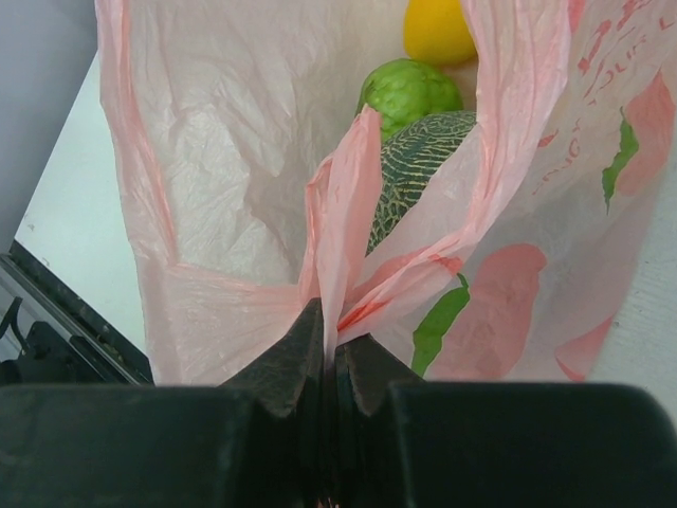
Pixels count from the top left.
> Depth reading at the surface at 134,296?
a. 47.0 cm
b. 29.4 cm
a
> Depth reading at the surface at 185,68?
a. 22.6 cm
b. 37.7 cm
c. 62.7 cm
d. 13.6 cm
a
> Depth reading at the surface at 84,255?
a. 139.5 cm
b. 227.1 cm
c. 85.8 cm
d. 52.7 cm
d
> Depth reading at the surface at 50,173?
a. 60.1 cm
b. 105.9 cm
a
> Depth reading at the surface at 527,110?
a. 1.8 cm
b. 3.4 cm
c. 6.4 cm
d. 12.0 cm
d
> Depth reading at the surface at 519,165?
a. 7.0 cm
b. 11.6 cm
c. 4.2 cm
b
